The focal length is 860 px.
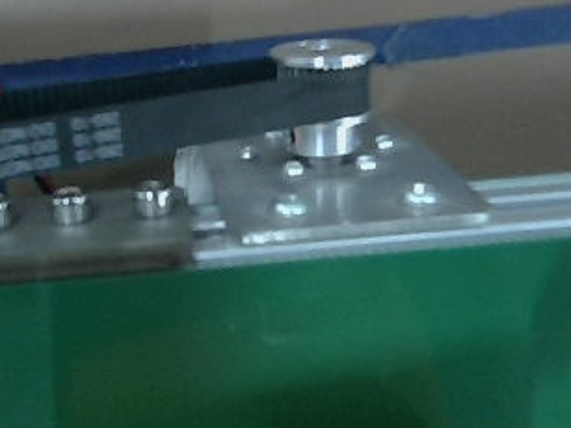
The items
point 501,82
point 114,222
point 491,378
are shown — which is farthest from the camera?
point 501,82

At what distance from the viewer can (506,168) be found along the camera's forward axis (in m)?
0.236

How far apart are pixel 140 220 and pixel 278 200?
0.027 m

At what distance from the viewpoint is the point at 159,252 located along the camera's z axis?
0.147m

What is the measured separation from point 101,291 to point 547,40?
0.448 ft

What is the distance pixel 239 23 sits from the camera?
207 millimetres

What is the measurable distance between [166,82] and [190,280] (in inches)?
1.61

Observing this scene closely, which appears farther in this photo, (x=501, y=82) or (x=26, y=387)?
(x=501, y=82)

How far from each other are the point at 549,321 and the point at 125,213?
83 millimetres

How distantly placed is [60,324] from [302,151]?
0.062m

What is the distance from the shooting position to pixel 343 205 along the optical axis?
0.164 meters

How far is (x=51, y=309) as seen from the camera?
0.148 metres

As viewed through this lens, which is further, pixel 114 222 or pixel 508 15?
pixel 508 15

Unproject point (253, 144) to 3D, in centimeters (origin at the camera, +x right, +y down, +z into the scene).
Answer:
(-0.7, -1.5, 19.1)

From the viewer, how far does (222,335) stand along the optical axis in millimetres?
157

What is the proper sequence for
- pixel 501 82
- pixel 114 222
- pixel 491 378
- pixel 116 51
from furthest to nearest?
pixel 501 82
pixel 116 51
pixel 491 378
pixel 114 222

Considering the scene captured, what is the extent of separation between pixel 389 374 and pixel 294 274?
0.030 meters

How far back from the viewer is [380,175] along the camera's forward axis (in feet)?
0.584

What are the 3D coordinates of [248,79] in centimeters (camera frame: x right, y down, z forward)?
(-0.7, -2.6, 16.9)

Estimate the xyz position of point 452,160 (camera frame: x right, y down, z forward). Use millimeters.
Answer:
(44, -14, 232)

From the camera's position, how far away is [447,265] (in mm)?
160

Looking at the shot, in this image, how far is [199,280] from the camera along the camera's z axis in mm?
151

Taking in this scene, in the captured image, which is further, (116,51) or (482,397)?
(116,51)
